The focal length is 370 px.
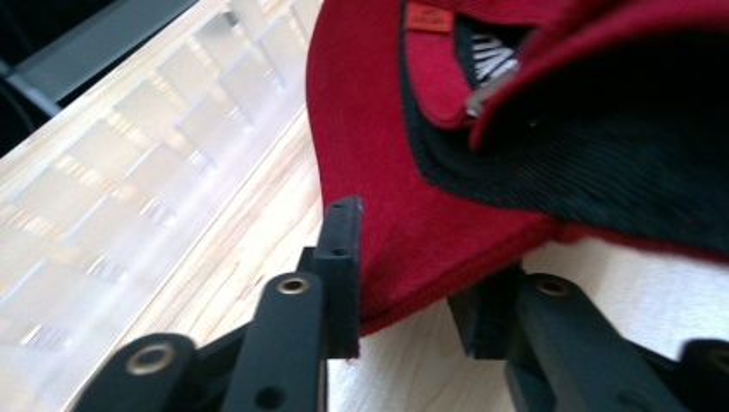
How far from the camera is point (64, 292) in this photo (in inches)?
7.08

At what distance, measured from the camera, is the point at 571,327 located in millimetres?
61

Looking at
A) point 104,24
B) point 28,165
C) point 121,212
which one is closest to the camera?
point 121,212

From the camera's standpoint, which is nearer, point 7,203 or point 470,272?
point 470,272

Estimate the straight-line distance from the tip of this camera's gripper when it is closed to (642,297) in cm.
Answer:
12.4

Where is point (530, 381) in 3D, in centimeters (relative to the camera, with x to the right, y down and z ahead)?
(3.2, 3.4, 7.2)

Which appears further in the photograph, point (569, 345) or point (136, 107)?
point (136, 107)

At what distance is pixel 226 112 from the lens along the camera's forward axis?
0.230 m

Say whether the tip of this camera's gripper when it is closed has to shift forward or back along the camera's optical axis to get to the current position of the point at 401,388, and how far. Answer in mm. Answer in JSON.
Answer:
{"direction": "forward", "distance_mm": 52}

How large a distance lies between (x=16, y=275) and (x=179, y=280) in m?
0.089

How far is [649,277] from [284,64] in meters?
0.244

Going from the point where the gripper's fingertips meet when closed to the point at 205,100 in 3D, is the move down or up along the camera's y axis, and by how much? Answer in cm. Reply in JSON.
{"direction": "up", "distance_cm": 6.9}

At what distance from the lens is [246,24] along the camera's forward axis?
29.6 cm

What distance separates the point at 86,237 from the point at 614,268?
252 millimetres

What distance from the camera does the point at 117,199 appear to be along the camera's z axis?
188 millimetres

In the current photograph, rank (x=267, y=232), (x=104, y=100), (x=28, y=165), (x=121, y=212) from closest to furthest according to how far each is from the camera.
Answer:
(x=121, y=212)
(x=267, y=232)
(x=28, y=165)
(x=104, y=100)

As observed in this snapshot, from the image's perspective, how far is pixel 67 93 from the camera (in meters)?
1.396

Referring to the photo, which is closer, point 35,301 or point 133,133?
point 35,301

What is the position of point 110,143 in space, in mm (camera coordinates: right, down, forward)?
(-164, -42, 236)

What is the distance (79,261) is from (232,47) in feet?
0.634

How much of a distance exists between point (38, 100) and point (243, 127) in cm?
154.8

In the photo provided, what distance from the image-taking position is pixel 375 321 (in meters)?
0.085

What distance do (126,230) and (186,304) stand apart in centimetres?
5.4

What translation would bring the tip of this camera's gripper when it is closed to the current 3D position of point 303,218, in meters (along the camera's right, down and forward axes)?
(-0.048, 0.001, 0.119)

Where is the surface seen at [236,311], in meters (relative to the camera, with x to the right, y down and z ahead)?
(-0.072, 0.058, 0.206)

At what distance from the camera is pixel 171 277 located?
0.231 metres

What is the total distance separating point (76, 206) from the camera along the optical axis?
0.756 ft
